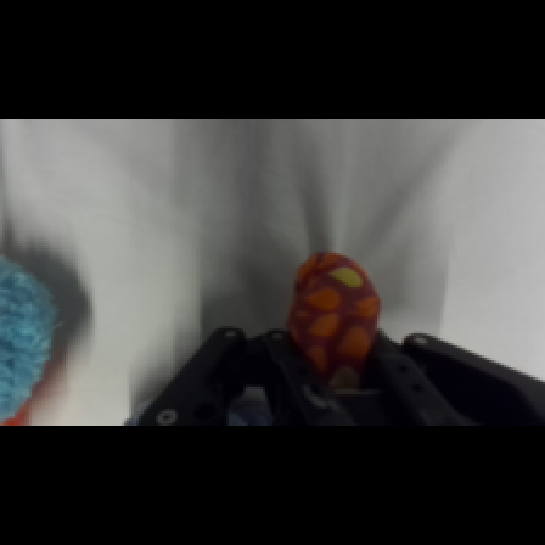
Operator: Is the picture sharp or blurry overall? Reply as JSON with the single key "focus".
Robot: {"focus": "blurry"}
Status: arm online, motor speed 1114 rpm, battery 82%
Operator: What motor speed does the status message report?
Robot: The reported motor speed is 1114 rpm.
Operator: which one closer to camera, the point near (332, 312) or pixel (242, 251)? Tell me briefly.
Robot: The point near (332, 312).
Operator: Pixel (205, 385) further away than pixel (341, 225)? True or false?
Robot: false
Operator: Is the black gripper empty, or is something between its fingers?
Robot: Something is between its fingers
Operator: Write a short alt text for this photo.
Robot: Black gripper with a colourful patterned object
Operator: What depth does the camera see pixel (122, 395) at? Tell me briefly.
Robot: Roughly 6.4 in from the viewpoint.
